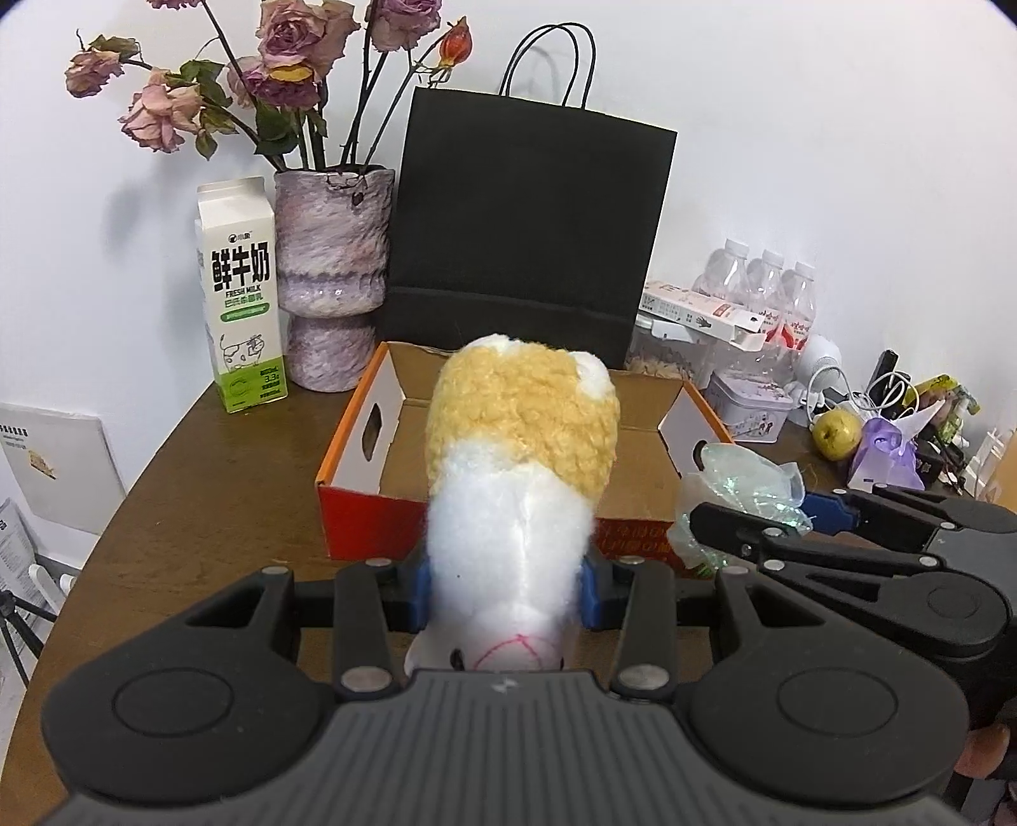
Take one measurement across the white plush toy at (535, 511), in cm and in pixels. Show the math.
True size ≈ 4.4 cm
Edges: (429, 502), (593, 517)
Size in the image = √((593 - 429)² + (517 - 502)²) = 165 px
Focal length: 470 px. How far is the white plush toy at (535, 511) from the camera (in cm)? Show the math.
Depth = focal length · true size / size in the image = 470 · 4.4 / 165 = 12.5 cm
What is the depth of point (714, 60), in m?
0.408
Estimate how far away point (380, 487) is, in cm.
38.3
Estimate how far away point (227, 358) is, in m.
0.409
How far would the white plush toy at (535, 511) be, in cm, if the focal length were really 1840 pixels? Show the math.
Depth = focal length · true size / size in the image = 1840 · 4.4 / 165 = 49.1 cm
